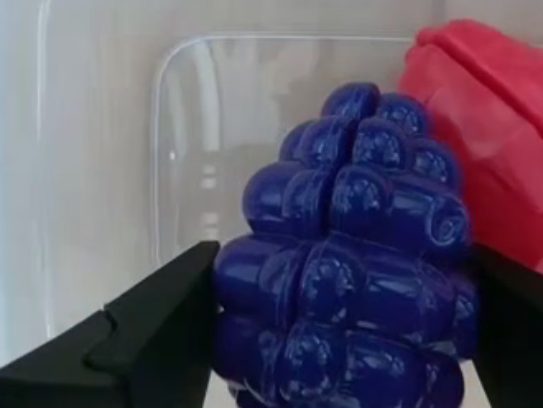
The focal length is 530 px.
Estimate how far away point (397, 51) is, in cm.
14.5
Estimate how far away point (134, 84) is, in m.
0.15
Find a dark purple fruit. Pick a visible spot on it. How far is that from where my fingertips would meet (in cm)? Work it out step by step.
Where the fingertips would meet: at (345, 271), depth: about 11.0 cm
Dark purple fruit: at (349, 272), depth: about 8.4 cm
Forward = object depth - fingertip depth = 8.4 - 11.0 = -2.6 cm
Right of the fingertips: about -0.2 cm
Down from the fingertips: about -0.4 cm
Total distance = sqrt(forward^2 + right^2 + down^2) = sqrt((-2.6)^2 + (-0.2)^2 + (-0.4)^2) = 2.6 cm
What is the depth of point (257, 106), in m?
0.15
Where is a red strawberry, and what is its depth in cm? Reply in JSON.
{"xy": [538, 157], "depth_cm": 10.4}
